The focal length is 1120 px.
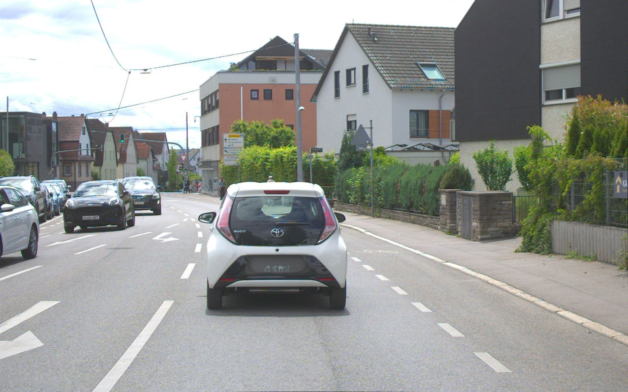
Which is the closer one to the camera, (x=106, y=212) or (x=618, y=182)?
(x=618, y=182)

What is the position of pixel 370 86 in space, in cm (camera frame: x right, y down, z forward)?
(357, -638, 6835)

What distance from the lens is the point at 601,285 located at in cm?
1500

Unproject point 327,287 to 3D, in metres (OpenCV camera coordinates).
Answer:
(0.17, 1.02, 12.10)

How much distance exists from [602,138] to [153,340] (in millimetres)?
11649

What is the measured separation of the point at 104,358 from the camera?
9370mm

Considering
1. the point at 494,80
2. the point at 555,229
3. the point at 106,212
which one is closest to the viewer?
the point at 555,229

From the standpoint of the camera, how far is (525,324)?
38.8 ft

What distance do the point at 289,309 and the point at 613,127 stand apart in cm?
1045

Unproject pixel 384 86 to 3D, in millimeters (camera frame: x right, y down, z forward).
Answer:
(4295, -6210, 66429)

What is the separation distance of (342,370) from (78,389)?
7.12 ft

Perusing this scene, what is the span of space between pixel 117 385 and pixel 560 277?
9.39 metres

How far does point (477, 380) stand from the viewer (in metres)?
8.52

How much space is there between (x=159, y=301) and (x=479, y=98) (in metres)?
30.2

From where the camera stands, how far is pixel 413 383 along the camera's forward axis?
832 cm

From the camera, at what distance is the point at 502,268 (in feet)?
59.9

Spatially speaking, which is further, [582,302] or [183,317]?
[582,302]

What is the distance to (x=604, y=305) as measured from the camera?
13.1 metres

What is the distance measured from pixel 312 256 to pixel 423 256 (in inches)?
399

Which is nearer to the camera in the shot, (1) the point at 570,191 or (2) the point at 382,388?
(2) the point at 382,388

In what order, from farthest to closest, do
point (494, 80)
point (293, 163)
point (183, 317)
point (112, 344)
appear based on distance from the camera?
1. point (293, 163)
2. point (494, 80)
3. point (183, 317)
4. point (112, 344)

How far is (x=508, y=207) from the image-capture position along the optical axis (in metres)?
26.4

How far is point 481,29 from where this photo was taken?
4195 cm
